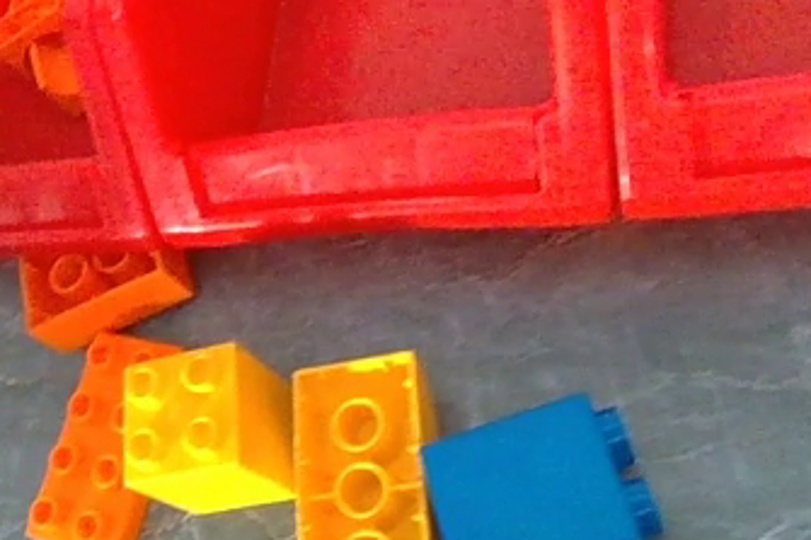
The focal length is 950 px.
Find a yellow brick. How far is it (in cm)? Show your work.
Pixel: (204, 432)
Endpoints: (127, 428), (289, 428)
Size in the image = 289 - 127 = 162 px
Actual size ≈ 4.2 cm
Distance = focal length * actual size / size in the image = 950 * 4.2 / 162 = 24.6 cm
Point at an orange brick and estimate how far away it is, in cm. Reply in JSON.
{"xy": [85, 514], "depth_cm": 26.1}
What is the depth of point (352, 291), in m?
0.27
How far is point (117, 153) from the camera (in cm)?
25.3
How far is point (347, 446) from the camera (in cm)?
22.9
